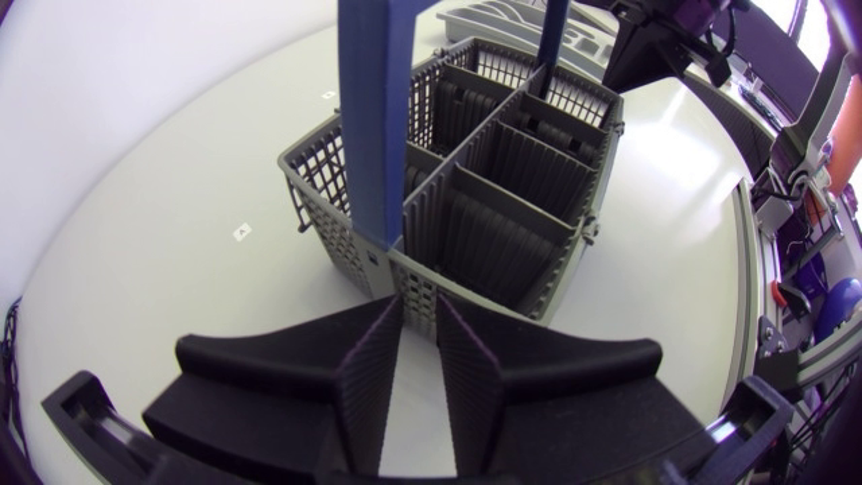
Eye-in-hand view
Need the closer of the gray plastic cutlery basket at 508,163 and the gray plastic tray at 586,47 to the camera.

For the gray plastic cutlery basket at 508,163 versus the gray plastic tray at 586,47, closer to the camera is the gray plastic cutlery basket.

